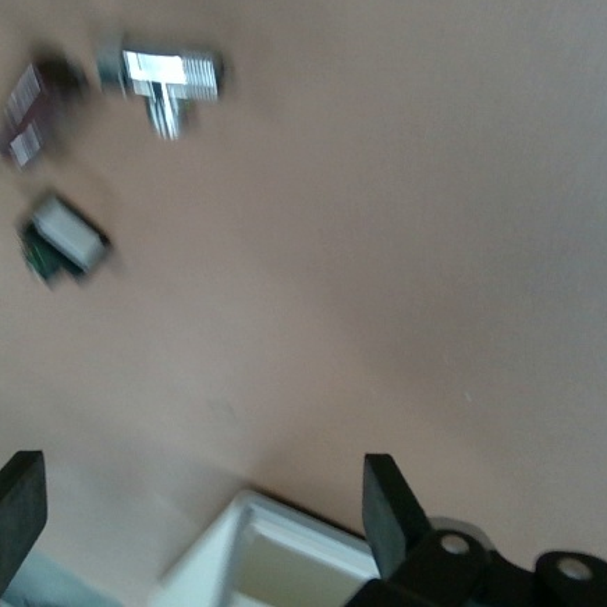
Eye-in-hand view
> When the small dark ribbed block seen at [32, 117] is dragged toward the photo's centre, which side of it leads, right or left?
right
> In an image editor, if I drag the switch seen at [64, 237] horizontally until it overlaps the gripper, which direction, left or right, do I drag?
right
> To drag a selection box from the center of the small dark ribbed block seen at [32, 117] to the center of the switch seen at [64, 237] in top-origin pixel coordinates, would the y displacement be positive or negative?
positive
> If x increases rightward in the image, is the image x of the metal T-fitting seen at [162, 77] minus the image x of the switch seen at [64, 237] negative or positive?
positive
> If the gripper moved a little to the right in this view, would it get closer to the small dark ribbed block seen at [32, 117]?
no
